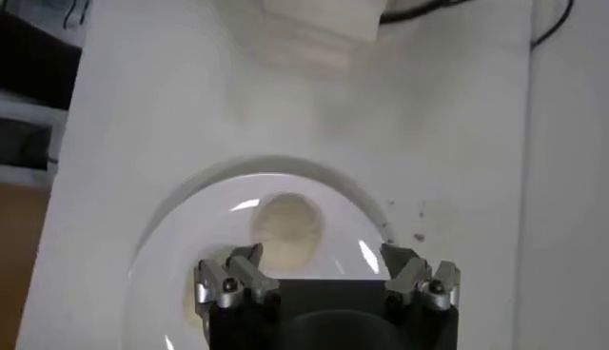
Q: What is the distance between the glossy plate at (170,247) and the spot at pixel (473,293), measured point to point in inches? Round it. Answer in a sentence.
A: The straight-line distance between the glossy plate at (170,247) and the spot at pixel (473,293) is 15 inches.
